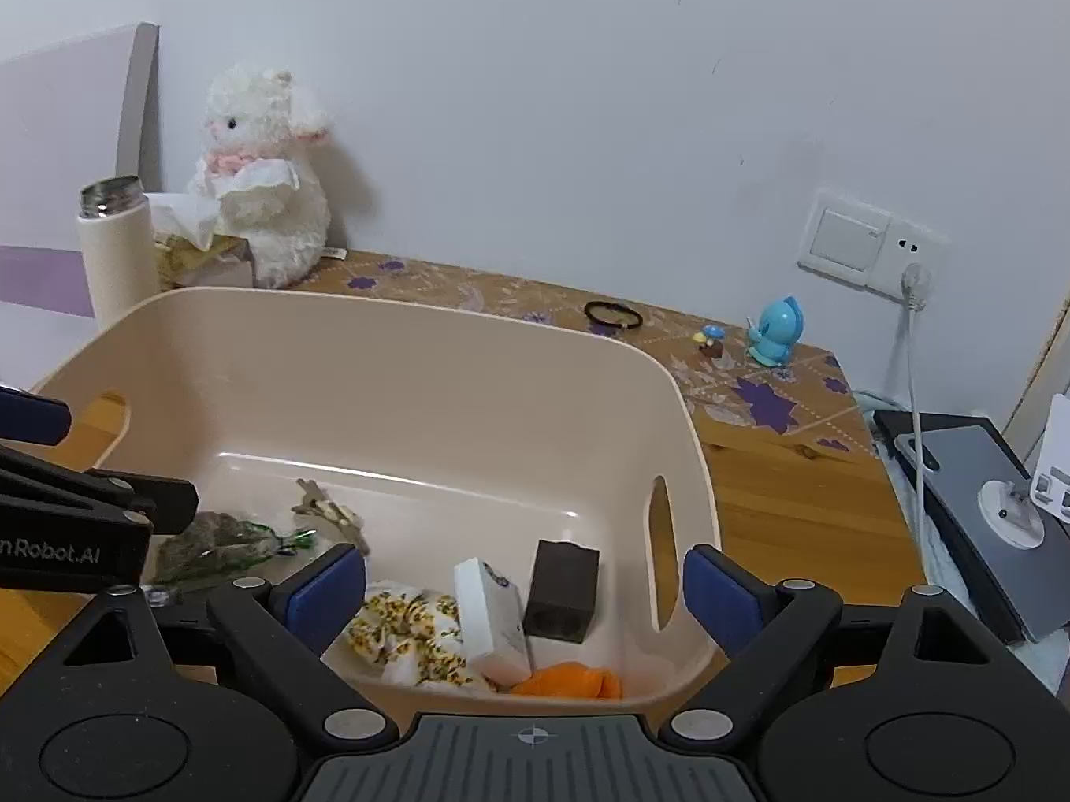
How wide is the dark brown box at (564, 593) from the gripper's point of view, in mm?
Approximately 32 millimetres.

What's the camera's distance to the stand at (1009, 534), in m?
Approximately 0.444 metres.

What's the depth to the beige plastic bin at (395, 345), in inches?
Approximately 12.2 inches.

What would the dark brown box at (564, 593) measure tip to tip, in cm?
Approximately 5.1 centimetres.

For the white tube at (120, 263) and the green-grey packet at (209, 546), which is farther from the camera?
The white tube.

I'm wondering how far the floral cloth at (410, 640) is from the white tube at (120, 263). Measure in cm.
Approximately 36.2 centimetres.

